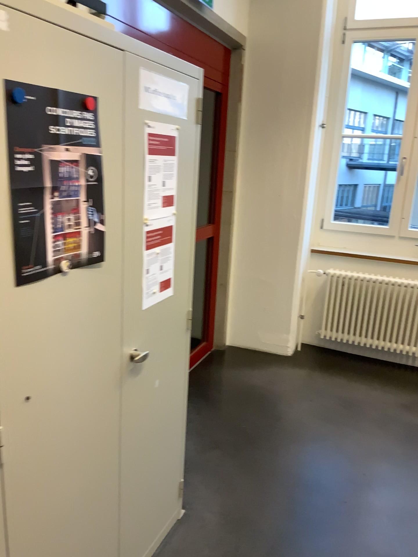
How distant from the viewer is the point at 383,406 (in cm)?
319

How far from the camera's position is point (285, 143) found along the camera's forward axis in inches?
140

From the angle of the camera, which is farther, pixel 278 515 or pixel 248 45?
pixel 248 45

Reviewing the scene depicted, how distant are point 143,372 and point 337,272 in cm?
265

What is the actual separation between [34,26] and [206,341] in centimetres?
312

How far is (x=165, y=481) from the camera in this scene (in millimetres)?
1898

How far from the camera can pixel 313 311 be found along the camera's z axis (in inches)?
159

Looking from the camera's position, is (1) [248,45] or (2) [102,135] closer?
(2) [102,135]

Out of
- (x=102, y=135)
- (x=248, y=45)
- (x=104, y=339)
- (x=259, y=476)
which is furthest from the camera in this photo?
(x=248, y=45)

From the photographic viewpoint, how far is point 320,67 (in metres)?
3.38

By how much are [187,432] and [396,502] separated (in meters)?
1.16

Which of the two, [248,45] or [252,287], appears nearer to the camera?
[248,45]

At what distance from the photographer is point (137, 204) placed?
1.37 m

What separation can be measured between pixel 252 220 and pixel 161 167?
2.33 m

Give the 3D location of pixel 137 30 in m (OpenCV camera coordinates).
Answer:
(-0.35, -1.18, 2.26)

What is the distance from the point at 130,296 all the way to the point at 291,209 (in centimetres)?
247

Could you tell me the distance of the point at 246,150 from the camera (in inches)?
144

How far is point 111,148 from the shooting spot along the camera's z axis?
3.97 feet

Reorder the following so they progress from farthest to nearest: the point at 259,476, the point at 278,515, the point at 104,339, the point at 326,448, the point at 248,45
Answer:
the point at 248,45
the point at 326,448
the point at 259,476
the point at 278,515
the point at 104,339

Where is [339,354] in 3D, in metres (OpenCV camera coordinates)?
(1.15, 0.72, 4.04)

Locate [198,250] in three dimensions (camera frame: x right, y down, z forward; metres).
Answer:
(-0.08, -0.18, 3.74)

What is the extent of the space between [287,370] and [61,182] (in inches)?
116

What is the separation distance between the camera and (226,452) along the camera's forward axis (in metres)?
2.58
